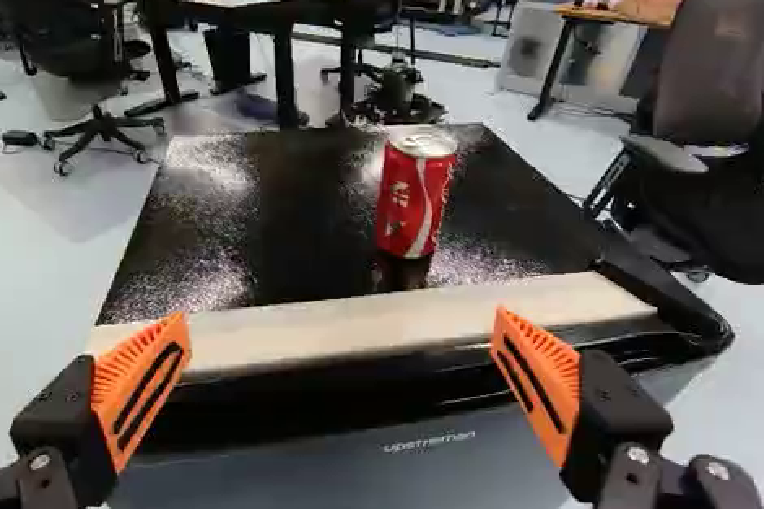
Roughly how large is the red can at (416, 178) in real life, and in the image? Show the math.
Physical size ≈ 10.6 cm
Edge pixels: (407, 257), (422, 131)
Apparent size = √((422 − 407)² + (257 − 131)²) = 127 px
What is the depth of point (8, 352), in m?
1.164
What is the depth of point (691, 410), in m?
1.093
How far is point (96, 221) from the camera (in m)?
1.698
